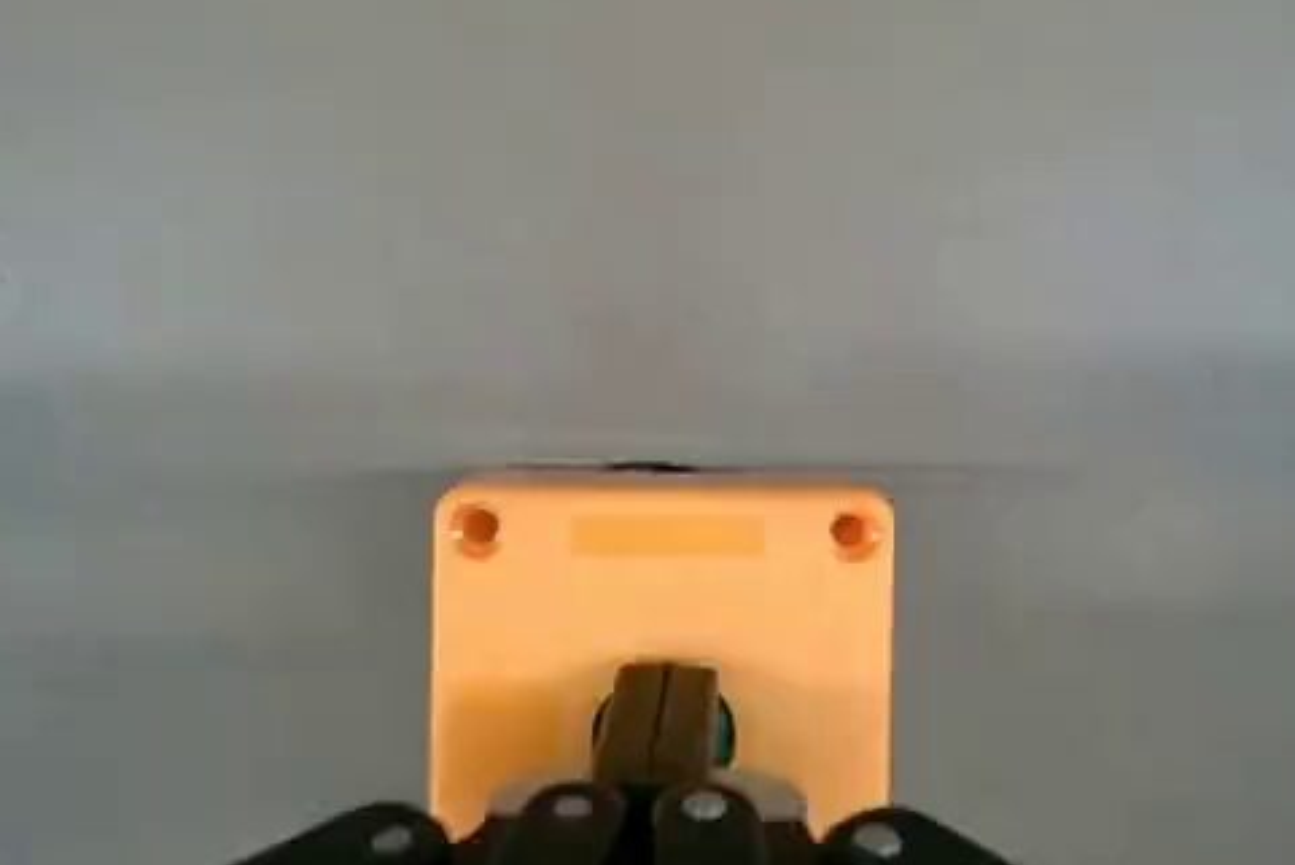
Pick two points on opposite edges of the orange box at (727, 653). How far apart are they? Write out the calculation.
Actual size ≈ 7.5 cm
Endpoints: (432, 653), (892, 653)
Size in pixels = 892 - 432 = 460 px
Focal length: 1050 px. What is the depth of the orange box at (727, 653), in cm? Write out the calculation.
Distance from the camera = focal length · actual size / size in pixels = 1050 · 7.5 / 460 = 17.1 cm
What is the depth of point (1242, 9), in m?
0.24
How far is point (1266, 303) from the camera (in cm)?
24.0
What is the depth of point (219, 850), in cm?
22.9
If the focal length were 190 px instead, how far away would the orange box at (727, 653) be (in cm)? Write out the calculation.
Distance from the camera = focal length · actual size / size in pixels = 190 · 7.5 / 460 = 3.1 cm
